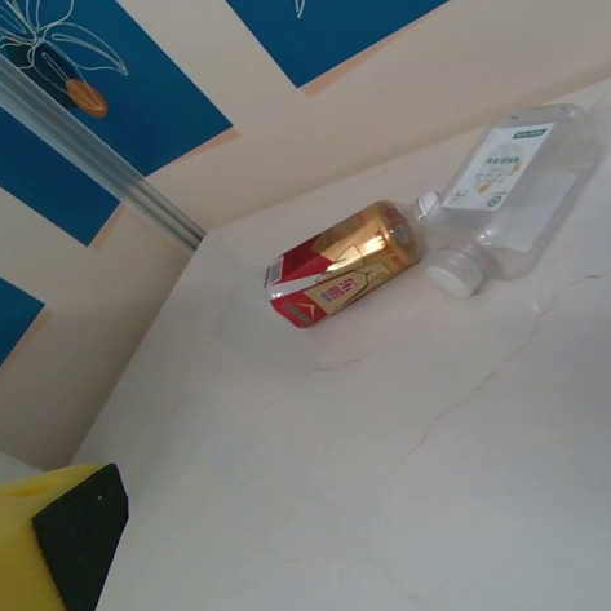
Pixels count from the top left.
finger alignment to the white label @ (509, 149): right: 10.9 cm / up: 0.7 cm
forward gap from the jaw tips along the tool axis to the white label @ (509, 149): 34.3 cm
